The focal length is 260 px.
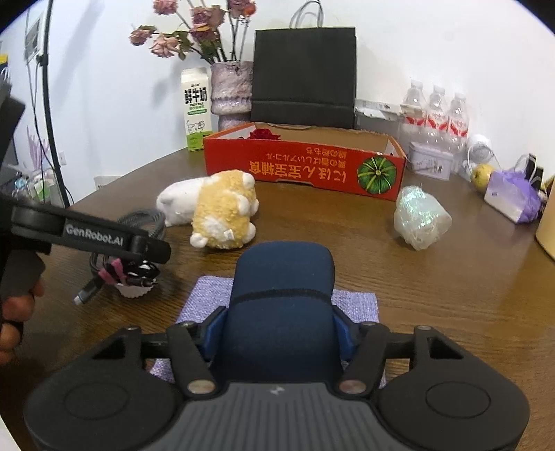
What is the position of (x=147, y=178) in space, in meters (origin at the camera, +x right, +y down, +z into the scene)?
(-0.260, -0.144, 0.453)

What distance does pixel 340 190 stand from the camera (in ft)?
1.23

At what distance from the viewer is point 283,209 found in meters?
0.32

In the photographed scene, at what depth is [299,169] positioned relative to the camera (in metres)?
0.38

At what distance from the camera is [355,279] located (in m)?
0.21

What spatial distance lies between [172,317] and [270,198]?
221 mm

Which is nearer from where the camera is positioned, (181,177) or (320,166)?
(320,166)

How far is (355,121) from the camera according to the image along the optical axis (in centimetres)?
51.5

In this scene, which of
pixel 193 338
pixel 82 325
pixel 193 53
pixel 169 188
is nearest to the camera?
pixel 193 338

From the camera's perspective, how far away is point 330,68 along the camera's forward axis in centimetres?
45.6

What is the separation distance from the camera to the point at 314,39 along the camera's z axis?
1.410 ft

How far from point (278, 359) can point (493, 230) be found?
40.3 cm

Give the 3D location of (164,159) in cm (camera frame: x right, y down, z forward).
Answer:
(-28.5, -22.8, 57.3)

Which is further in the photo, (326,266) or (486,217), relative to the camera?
(486,217)

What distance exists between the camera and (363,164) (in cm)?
33.9

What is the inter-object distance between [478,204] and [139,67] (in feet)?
3.68

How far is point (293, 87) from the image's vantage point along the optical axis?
51.3 cm

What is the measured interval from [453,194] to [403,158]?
19.6cm

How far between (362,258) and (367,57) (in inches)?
22.99

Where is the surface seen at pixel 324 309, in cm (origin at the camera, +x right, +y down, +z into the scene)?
(2.1, 2.7, 11.4)

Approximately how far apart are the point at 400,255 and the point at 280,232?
5.05 inches

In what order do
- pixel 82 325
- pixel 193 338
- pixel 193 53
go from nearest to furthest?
pixel 193 338
pixel 82 325
pixel 193 53
